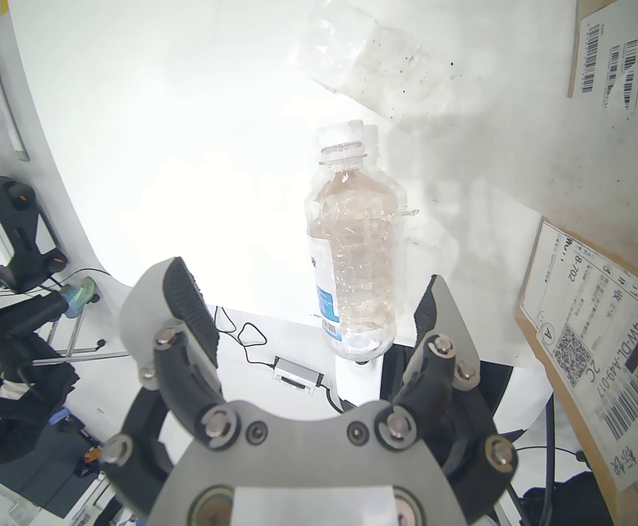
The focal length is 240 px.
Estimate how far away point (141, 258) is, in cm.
31.9
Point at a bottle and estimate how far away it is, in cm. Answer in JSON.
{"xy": [353, 201], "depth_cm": 15.3}
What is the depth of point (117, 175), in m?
0.262
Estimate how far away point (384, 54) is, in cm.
14.8
